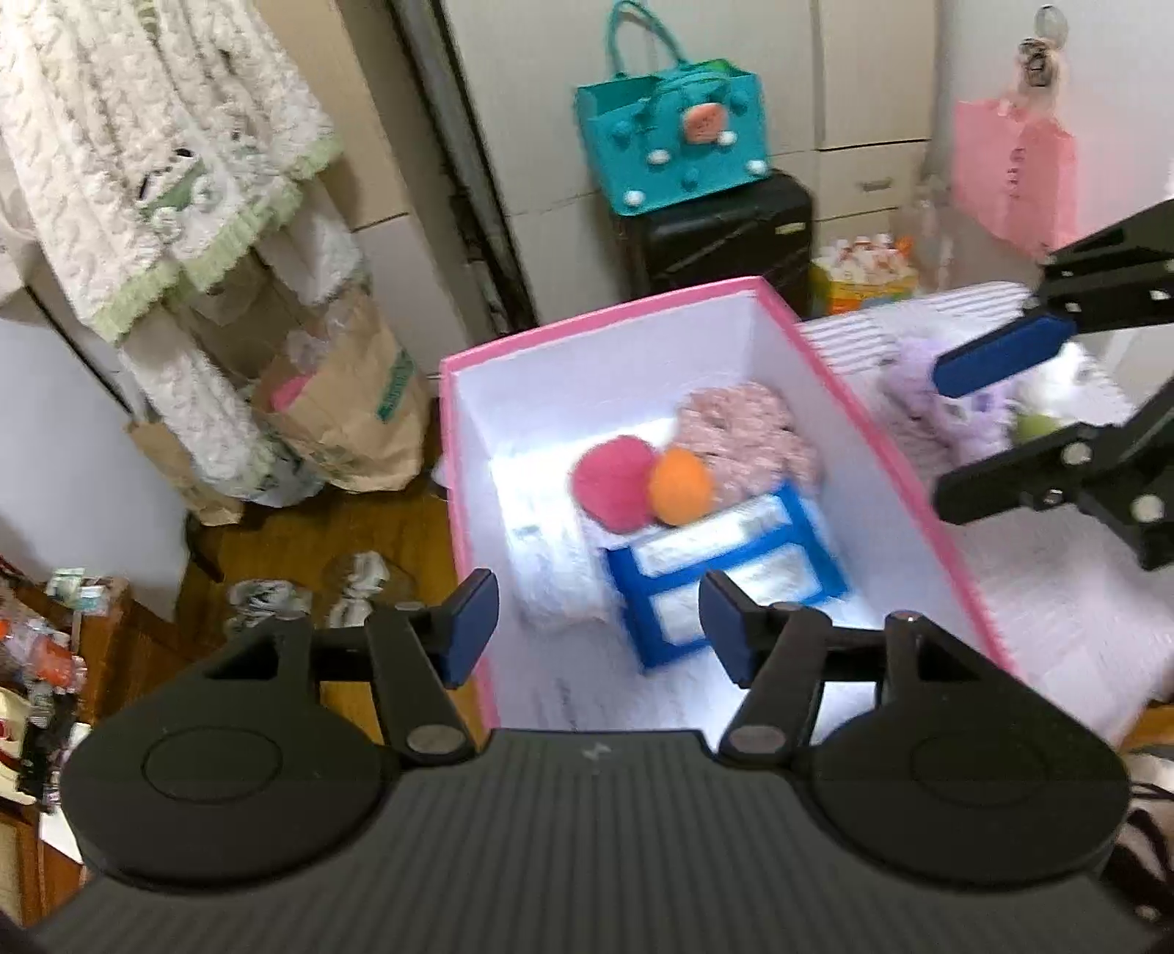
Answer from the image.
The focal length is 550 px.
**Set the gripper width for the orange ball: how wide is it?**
Roughly 4.1 cm

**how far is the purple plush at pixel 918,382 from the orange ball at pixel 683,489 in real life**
Roughly 20.7 cm

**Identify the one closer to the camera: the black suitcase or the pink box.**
The pink box

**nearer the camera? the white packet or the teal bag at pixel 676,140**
The white packet

